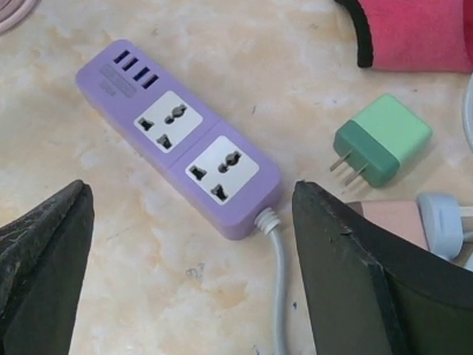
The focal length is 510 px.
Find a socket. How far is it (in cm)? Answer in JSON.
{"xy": [169, 125], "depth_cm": 32.5}
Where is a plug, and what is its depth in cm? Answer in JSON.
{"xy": [382, 137], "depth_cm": 30.6}
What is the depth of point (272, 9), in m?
0.39
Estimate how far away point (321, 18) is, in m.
0.39
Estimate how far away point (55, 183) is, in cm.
35.1
